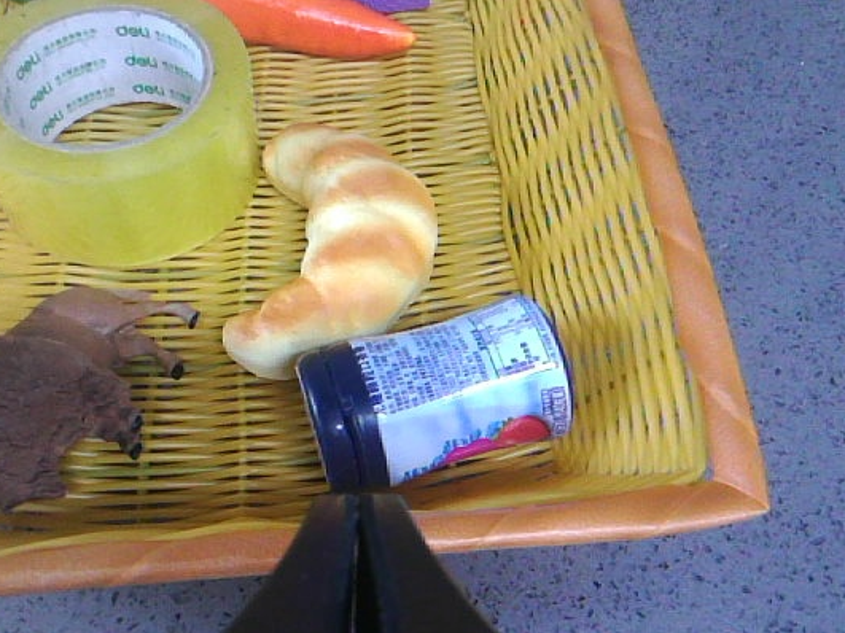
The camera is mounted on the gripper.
Planning a pinch grasp: is the small printed can narrower than the 8 cm finger gap? Format: JSON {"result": true}
Which object has the greater depth, the orange carrot or the small printed can? Format: JSON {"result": "orange carrot"}
Estimate how far the orange carrot located at [341, 29] lies from the small printed can located at [412, 403] in the physical scene. I need it in cm. Format: JSON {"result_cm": 20.3}
I need the length of the small printed can. I need it in cm. Format: JSON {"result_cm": 7.9}
